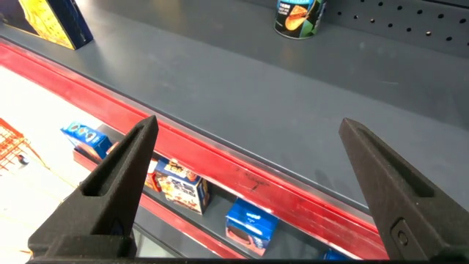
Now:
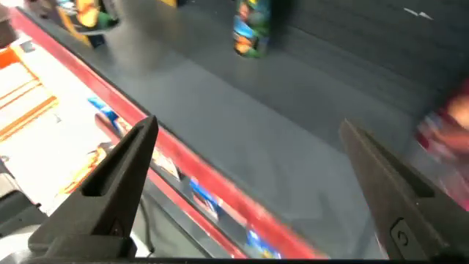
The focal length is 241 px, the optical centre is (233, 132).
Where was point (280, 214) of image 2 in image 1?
hidden
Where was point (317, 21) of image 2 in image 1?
out of view
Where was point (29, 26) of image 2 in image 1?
out of view
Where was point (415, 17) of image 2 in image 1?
out of view
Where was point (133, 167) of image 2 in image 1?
on the gripper
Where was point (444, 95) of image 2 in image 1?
out of view
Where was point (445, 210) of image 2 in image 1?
on the gripper
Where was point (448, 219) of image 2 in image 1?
on the gripper
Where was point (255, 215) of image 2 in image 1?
hidden
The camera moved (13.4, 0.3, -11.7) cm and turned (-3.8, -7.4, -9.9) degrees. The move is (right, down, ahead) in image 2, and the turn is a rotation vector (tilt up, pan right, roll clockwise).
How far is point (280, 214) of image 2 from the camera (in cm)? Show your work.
Match in image 1: hidden, so can't triangulate
Estimated depth ≈ 32.1 cm
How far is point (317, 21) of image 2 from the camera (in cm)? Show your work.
Match in image 1: out of view, so can't triangulate
Estimated depth ≈ 42.0 cm
